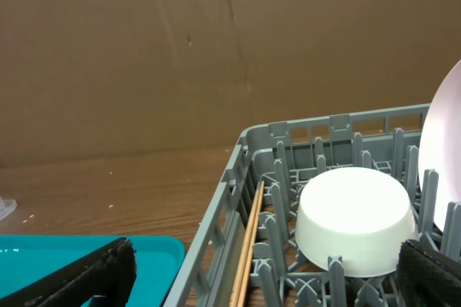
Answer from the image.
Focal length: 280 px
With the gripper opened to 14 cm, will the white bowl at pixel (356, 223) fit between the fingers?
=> Yes
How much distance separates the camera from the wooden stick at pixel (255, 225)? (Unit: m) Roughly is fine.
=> 0.36 m
